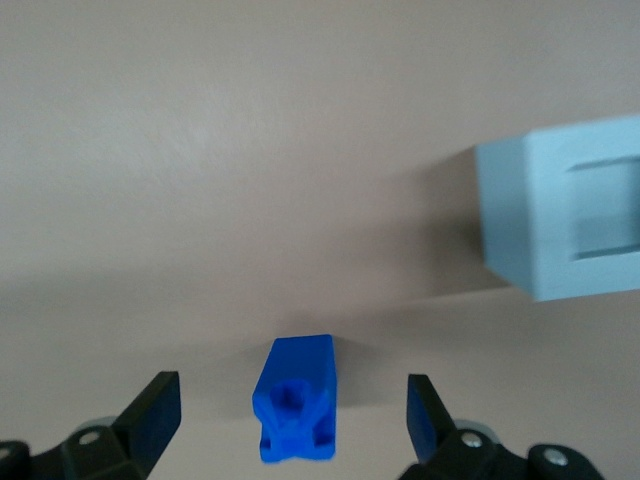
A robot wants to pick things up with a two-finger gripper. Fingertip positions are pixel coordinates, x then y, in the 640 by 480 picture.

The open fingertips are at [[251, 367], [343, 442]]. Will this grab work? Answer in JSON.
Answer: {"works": true}

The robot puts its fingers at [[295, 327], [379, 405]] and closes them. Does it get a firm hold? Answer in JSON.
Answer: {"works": false, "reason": "slips"}

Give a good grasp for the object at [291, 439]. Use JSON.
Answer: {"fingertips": [[244, 407], [353, 402]]}

